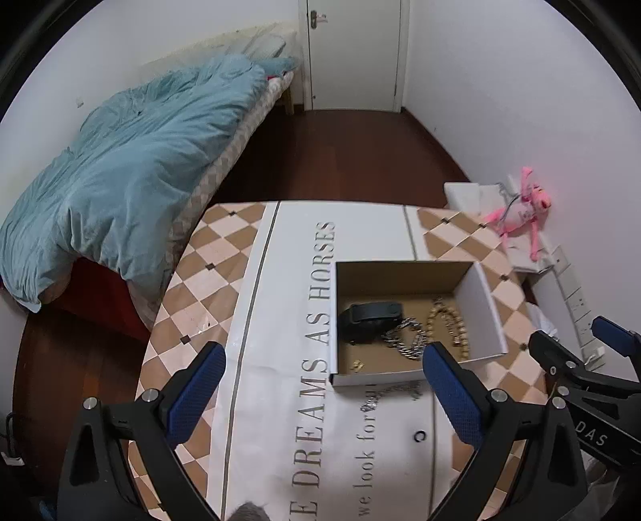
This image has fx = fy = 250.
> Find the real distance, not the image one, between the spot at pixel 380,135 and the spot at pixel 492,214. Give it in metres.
They're about 1.210 m apart.
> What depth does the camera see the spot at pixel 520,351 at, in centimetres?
I'd say 25.1 cm.
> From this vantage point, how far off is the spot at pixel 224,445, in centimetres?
Its depth is about 20.7 cm.
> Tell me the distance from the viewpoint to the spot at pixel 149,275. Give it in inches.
12.9 in or so.
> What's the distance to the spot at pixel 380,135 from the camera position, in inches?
It's roughly 63.6 in from the lens.
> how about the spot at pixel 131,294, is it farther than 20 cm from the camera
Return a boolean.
True
